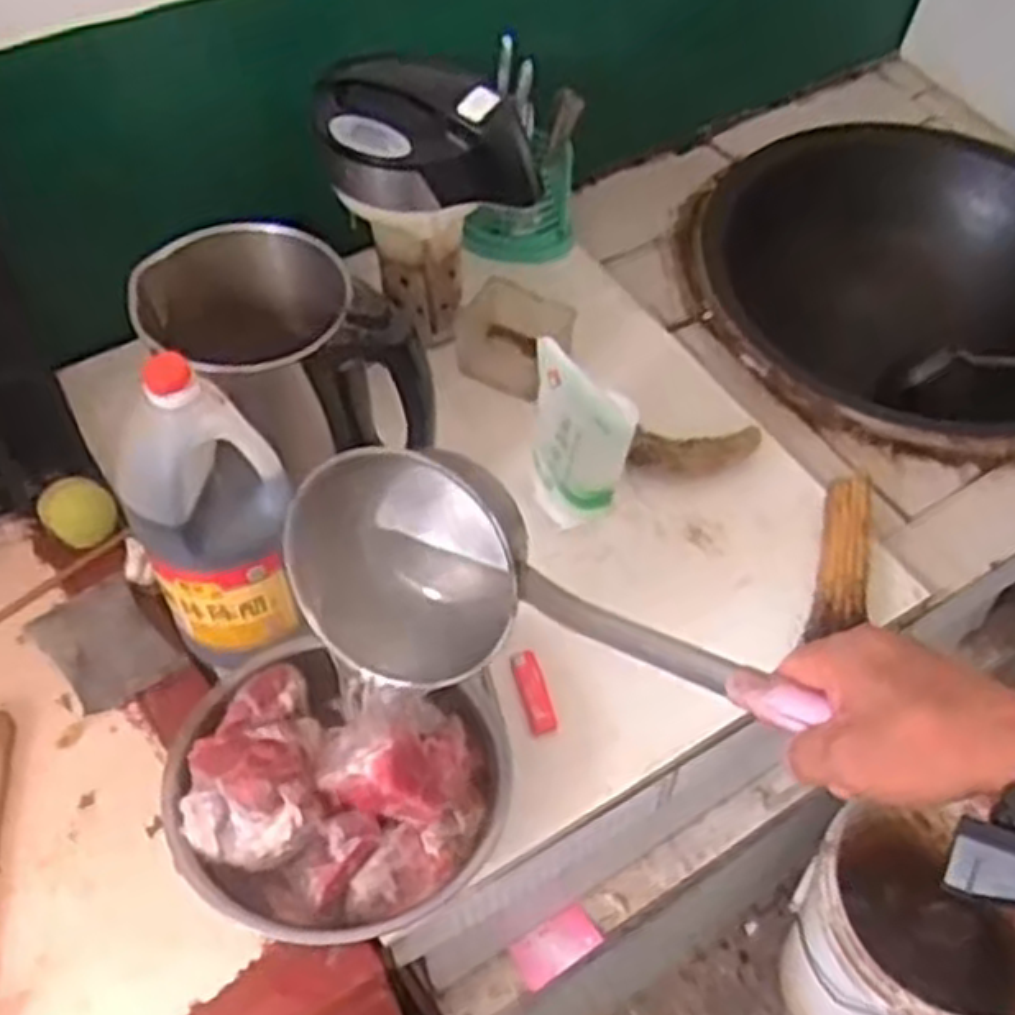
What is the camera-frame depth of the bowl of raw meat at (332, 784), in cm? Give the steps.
Edge pixels: (161, 793), (509, 793)
Real size parallel to the image plane ≈ 25.4 cm
Size in the image = 509 − 161 = 348 px
Focal length ≈ 1130 px
Distance = focal length × real size / size in the image = 1130 × 25.4 / 348 = 82.5 cm
